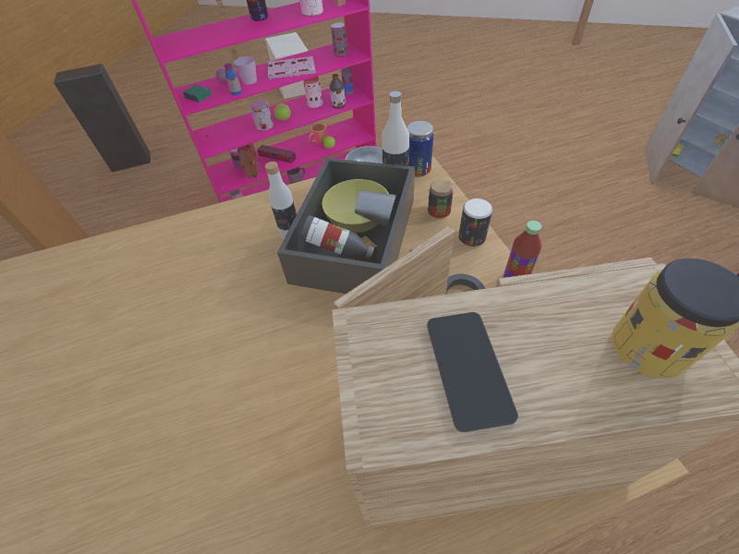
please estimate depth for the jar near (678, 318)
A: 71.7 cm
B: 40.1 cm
B
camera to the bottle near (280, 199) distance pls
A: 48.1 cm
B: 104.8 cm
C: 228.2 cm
B
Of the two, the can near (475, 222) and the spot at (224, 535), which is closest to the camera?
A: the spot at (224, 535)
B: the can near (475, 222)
A
